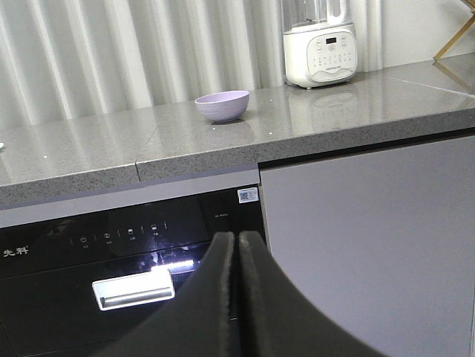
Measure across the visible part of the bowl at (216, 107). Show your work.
True size ≈ 11.7 cm
Edge pixels: (199, 111), (248, 102)
Apparent size = sqrt((248 - 199)^2 + (111 - 102)^2) = 50 px
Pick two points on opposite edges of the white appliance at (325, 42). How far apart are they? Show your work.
True size ≈ 21.6 cm
Edge pixels: (283, 44), (355, 41)
Apparent size = sqrt((355 - 283)^2 + (44 - 41)^2) = 72 px
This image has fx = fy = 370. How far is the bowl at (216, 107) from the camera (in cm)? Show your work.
Depth = focal length * true size / apparent size = 370 * 11.7 / 50 = 86.6 cm
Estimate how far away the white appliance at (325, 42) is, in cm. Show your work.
Depth = focal length * true size / apparent size = 370 * 21.6 / 72 = 111.0 cm
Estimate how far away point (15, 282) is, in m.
0.781
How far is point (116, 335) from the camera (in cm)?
85.0
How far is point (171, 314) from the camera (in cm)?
7.3
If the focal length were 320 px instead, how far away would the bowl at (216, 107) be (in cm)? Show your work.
Depth = focal length * true size / apparent size = 320 * 11.7 / 50 = 74.9 cm
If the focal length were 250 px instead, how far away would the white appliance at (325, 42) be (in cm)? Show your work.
Depth = focal length * true size / apparent size = 250 * 21.6 / 72 = 75.0 cm
